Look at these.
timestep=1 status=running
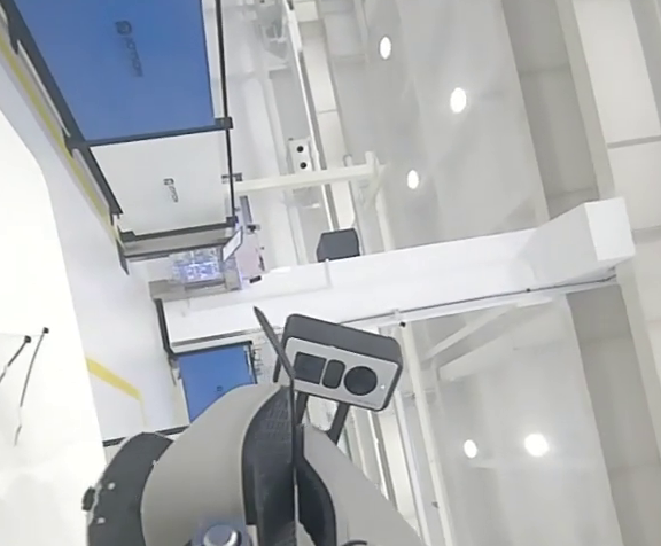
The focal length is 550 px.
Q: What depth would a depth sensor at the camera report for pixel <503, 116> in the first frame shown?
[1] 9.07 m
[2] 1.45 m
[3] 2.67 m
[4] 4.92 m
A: 4
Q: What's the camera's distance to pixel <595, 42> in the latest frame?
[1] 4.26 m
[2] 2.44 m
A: 1
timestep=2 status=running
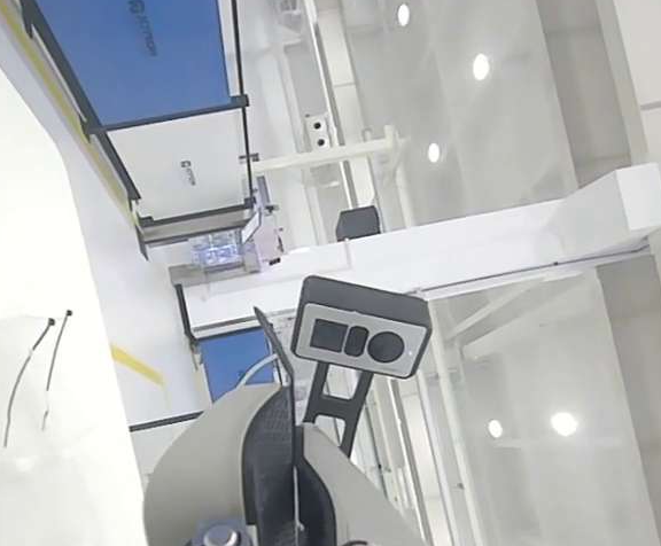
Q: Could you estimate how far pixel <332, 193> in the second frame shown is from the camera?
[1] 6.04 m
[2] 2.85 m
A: 1
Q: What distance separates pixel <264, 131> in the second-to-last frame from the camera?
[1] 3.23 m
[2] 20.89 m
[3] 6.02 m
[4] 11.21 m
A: 3
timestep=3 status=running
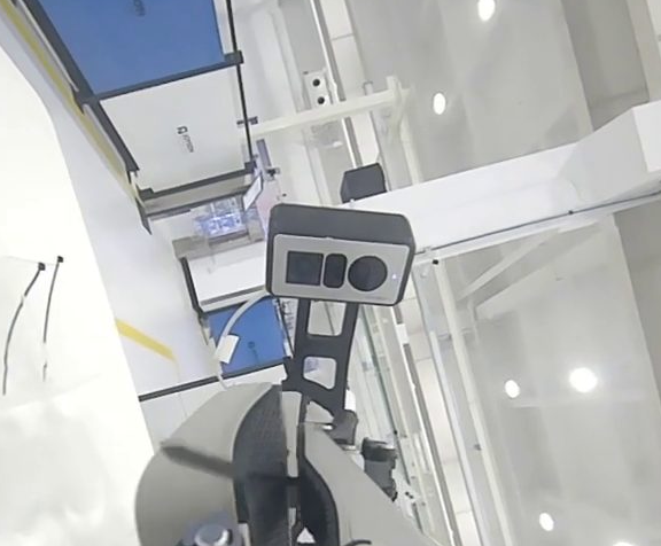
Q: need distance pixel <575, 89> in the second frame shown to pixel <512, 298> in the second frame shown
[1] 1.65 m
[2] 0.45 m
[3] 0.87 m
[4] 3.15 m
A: 1
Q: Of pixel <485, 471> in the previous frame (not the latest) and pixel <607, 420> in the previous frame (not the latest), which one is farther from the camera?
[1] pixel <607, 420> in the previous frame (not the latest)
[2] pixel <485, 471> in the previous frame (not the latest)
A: 2
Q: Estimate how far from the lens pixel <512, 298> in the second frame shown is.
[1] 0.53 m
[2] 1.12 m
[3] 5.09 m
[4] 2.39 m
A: 3
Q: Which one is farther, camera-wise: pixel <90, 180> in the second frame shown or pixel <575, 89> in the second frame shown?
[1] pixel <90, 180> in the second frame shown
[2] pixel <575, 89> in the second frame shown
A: 2
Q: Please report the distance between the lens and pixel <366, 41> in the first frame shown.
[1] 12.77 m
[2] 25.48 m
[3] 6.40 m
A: 3
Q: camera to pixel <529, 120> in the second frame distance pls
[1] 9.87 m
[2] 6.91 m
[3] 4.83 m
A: 3
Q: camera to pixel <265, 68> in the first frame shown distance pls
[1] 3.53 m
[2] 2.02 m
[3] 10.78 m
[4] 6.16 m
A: 4
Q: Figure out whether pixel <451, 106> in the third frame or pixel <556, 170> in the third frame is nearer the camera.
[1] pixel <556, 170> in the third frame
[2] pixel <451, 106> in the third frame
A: 1
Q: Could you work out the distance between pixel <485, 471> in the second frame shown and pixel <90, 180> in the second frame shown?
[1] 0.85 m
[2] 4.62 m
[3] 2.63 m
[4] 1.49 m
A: 2
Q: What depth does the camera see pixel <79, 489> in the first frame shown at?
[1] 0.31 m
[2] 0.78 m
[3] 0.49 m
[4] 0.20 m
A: 3
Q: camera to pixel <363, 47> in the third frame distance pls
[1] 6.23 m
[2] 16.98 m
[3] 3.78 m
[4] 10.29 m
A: 1
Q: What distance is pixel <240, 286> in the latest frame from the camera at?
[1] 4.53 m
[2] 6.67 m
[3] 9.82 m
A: 1
